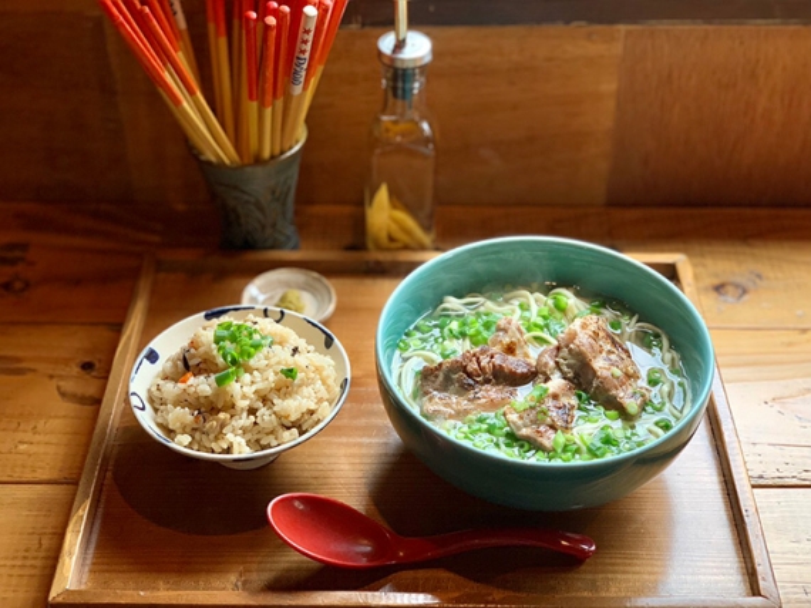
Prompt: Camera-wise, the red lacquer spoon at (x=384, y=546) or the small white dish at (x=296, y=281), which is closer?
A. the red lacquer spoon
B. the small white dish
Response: A.

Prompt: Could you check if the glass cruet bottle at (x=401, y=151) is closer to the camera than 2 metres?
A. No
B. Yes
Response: B.

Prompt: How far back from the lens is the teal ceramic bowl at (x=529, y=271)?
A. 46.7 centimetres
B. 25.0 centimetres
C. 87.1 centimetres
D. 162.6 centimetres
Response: C.

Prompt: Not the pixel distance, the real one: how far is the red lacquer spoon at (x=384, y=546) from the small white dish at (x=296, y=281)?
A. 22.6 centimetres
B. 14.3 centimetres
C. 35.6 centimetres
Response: A.

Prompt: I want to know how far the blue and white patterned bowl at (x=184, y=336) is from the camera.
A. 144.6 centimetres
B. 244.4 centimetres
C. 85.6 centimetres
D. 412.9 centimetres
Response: C.

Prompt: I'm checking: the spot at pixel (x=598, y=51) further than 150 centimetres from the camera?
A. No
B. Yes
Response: A.

